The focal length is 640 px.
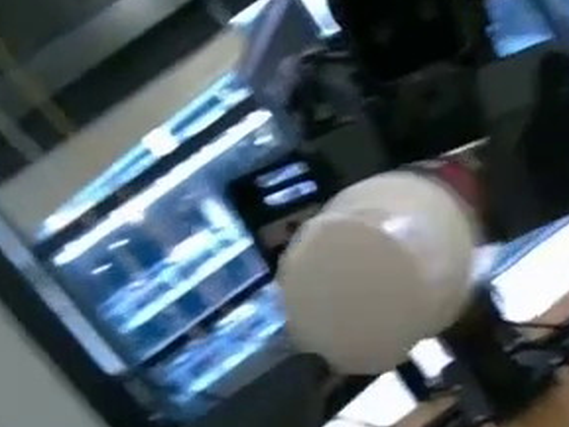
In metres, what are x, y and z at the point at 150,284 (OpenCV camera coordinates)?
(-0.760, 0.423, 3.923)

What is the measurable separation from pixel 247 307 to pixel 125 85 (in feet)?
4.649

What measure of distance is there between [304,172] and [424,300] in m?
0.169

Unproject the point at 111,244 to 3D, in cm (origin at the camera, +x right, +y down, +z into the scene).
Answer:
(-96.5, 19.0, 389.9)

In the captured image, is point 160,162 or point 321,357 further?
point 160,162

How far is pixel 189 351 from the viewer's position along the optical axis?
3.901m

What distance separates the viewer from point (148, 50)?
378.5 centimetres

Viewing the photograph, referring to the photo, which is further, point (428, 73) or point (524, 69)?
point (428, 73)

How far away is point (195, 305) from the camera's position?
12.893 ft

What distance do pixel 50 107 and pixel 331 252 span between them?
3.922 meters

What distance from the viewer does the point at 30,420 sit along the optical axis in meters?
3.654

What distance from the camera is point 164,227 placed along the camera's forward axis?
12.759 ft

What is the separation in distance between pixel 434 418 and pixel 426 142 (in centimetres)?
63.5

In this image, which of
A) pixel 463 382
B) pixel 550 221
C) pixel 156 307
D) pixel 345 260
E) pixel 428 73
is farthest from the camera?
pixel 156 307

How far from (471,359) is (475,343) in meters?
0.021

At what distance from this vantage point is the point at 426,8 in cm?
23.7

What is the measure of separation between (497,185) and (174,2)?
374.7 cm

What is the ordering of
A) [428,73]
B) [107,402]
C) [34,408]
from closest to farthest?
1. [428,73]
2. [107,402]
3. [34,408]

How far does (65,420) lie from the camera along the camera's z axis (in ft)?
12.014

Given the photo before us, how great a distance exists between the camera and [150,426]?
710 millimetres

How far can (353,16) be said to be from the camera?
243 mm

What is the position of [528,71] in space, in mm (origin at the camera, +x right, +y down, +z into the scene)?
(79, -46, 199)
